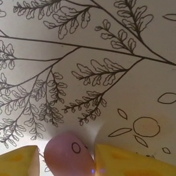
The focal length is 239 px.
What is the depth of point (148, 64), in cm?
7.4
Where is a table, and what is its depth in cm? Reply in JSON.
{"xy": [50, 10], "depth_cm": 7.7}
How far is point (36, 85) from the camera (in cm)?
9.1
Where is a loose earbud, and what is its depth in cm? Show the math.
Pixel: (69, 166)
Endpoints: (52, 174), (88, 149)
Size in the image = sqrt((88 - 52)^2 + (174 - 149)^2) = 44 px
Actual size: about 1.7 cm
Depth = focal length * actual size / size in the image = 239 * 1.7 / 44 = 9.2 cm
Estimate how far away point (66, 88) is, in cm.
8.7
